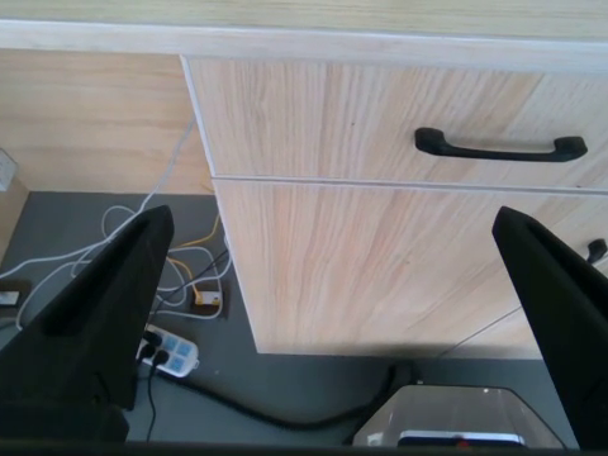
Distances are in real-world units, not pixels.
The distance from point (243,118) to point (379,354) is 34.9 inches.
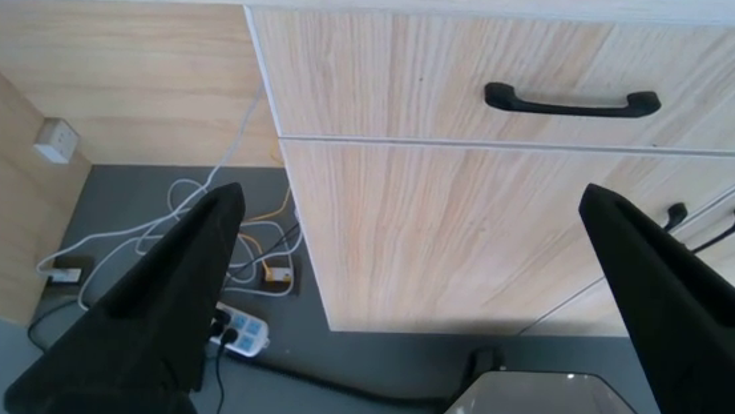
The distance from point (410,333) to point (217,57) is 30.8 inches.
